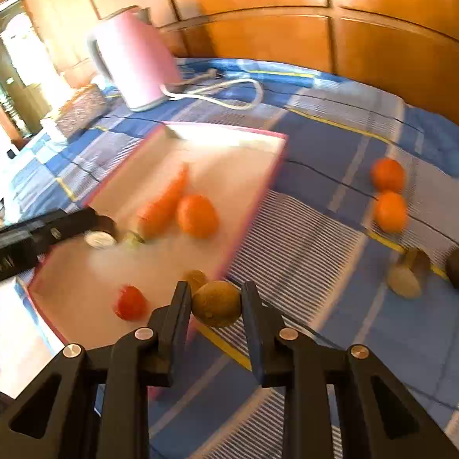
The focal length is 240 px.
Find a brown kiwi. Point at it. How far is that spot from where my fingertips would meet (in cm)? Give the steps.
Where the fingertips would meet: at (217, 290), depth ≈ 12.9 cm
Brown kiwi: at (217, 303), depth ≈ 11.3 cm
Ahead = object depth - fingertip depth = 11.3 - 12.9 = -1.6 cm
Right of the fingertips ≈ 0.0 cm
Down from the fingertips ≈ 0.2 cm
Straight-line distance = sqrt(ahead^2 + right^2 + down^2) = sqrt((-1.6)^2 + 0.0^2 + 0.2^2) = 1.6 cm
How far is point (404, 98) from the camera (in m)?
0.287
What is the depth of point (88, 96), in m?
0.506
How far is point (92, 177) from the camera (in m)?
0.355
